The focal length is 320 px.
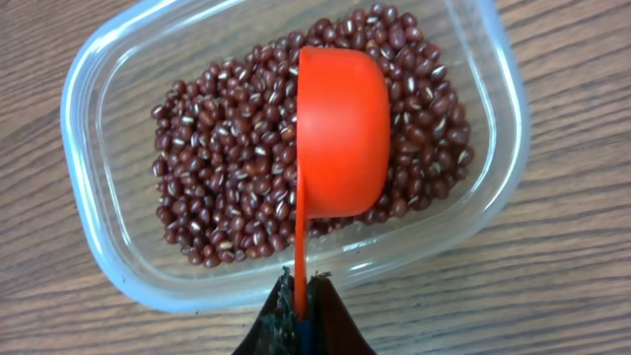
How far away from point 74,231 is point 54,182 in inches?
1.40

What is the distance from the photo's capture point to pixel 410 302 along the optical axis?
6.57 inches

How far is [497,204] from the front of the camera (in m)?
0.16

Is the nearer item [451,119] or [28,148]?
[451,119]

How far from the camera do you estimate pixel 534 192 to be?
0.16 metres

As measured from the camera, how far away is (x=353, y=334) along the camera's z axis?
61 mm

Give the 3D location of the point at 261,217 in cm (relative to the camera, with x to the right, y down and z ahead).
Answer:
(-2.1, 1.7, 13.4)

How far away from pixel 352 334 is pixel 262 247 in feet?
0.26

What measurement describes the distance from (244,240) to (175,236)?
0.03 m

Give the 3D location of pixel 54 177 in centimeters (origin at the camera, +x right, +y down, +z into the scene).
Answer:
(-17.2, 0.1, 21.1)

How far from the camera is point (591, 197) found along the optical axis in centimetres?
15.3

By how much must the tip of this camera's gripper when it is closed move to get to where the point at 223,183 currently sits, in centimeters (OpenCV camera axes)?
(-3.9, -3.1, 4.6)

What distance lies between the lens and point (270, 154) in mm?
136

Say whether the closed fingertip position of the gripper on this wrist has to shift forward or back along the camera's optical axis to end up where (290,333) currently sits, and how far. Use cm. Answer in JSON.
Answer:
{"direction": "back", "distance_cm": 3.3}

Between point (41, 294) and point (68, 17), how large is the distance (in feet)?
0.61

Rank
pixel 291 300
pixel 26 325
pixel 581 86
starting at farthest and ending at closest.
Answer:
pixel 26 325
pixel 581 86
pixel 291 300

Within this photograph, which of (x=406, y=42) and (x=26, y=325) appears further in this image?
(x=26, y=325)

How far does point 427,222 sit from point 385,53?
0.280ft

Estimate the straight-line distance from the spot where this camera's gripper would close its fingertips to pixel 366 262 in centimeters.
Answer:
8.0

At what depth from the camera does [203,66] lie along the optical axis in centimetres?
19.3

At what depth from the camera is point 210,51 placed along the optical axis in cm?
19.2

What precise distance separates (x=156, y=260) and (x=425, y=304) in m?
0.16

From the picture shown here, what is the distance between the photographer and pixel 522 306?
15.7 cm

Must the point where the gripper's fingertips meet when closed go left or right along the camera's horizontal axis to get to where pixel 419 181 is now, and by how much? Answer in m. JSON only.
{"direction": "right", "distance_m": 0.044}

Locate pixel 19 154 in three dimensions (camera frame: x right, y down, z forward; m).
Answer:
(-0.201, -0.015, 0.217)

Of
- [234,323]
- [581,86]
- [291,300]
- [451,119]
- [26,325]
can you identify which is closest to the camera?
[291,300]

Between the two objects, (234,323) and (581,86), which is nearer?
(581,86)
